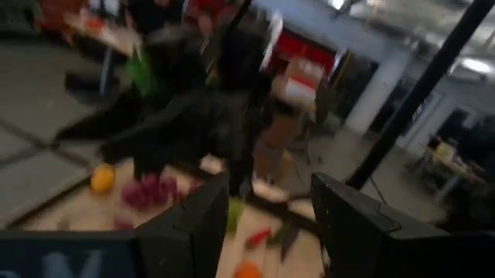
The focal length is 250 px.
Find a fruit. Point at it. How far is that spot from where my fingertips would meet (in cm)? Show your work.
Where the fingertips would meet: at (272, 185), depth ~ 11.0 cm
Fruit: at (104, 174), depth ~ 67.4 cm
Ahead = object depth - fingertip depth = 67.4 - 11.0 = 56.4 cm
Right of the fingertips ~ -40.3 cm
Down from the fingertips ~ 7.0 cm
Distance = sqrt(ahead**2 + right**2 + down**2) = sqrt(56.4**2 + (-40.3)**2 + 7.0**2) = 69.7 cm
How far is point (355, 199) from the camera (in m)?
0.077
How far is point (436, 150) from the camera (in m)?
4.832
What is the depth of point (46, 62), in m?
3.225
